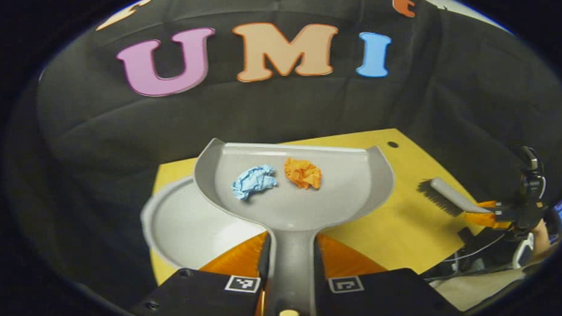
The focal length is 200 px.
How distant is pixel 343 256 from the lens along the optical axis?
0.319 feet

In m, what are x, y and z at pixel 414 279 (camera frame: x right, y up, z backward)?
(0.059, -0.061, -0.053)

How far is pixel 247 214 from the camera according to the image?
0.179 meters

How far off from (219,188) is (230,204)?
0.086 ft

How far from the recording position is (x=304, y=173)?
8.21 inches

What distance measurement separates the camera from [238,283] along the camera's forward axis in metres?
0.066

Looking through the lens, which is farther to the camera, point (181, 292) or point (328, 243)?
point (328, 243)

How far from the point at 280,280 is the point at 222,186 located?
13.5 centimetres

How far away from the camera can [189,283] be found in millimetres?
61

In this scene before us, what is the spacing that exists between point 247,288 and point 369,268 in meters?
0.064

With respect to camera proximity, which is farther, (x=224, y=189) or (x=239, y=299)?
(x=224, y=189)

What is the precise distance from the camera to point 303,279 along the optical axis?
0.098 m

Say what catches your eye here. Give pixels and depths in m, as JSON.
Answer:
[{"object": "dustpan", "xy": [295, 189], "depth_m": 0.205}]

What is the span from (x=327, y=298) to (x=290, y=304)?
0.143 feet

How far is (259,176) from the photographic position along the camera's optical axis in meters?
0.203

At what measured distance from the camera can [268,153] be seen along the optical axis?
242 mm

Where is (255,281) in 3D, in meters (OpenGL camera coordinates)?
(-0.012, -0.061, -0.067)

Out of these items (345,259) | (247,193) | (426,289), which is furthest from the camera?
(247,193)
